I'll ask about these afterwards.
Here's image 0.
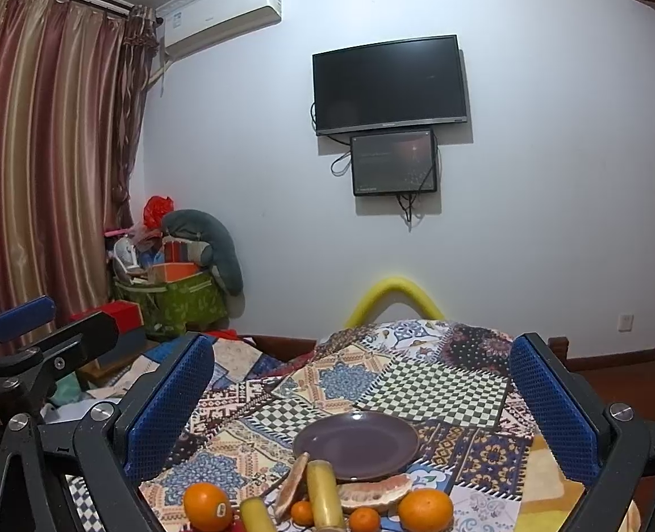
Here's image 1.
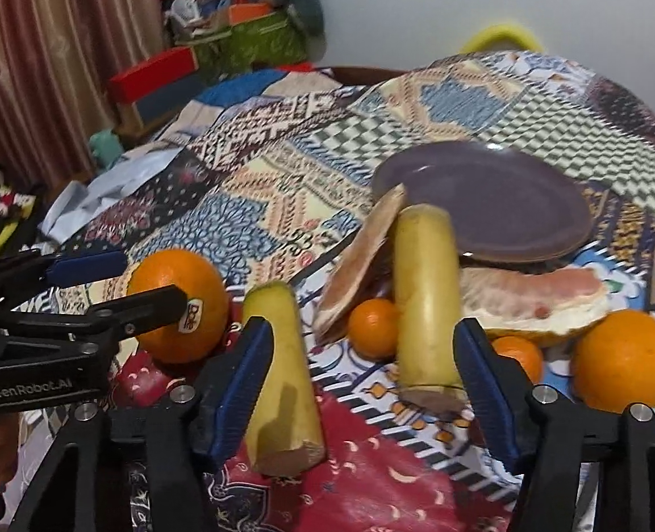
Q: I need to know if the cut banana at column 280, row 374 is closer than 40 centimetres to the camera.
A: yep
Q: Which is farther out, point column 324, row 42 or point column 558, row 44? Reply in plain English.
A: Of point column 324, row 42 and point column 558, row 44, the more remote from the camera is point column 324, row 42.
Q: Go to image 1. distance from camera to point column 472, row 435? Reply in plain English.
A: Relative to the camera, point column 472, row 435 sits at a depth of 15.1 centimetres.
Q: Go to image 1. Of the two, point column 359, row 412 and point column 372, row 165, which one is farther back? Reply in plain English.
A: Between point column 359, row 412 and point column 372, row 165, the more distant from the lens is point column 372, row 165.
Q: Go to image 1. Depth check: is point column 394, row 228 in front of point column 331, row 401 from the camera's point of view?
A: nope
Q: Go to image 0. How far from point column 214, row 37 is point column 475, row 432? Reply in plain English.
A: A straight line from point column 475, row 432 to point column 214, row 37 would be 231.4 centimetres long.
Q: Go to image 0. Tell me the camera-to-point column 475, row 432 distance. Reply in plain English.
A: The depth of point column 475, row 432 is 48.8 centimetres.
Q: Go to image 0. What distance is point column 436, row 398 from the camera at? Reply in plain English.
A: Along the camera's viewing axis, point column 436, row 398 is 63.1 centimetres out.
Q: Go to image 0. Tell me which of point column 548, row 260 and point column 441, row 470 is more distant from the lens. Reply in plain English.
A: From the camera's viewpoint, the farther of point column 548, row 260 and point column 441, row 470 is point column 548, row 260.
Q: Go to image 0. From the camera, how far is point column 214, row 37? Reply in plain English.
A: Point column 214, row 37 appears at a camera distance of 176.3 centimetres.
